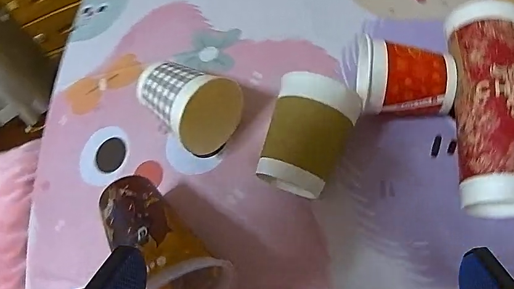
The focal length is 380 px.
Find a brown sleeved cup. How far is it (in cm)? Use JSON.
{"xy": [305, 133], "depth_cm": 28.6}
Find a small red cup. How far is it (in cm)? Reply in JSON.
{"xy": [410, 81], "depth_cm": 29.6}
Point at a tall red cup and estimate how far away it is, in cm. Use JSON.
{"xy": [496, 105], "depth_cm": 26.0}
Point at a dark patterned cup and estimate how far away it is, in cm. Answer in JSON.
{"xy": [156, 247], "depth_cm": 24.4}
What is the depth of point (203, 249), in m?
0.267
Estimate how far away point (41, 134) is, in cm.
119.8
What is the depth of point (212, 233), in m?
0.322
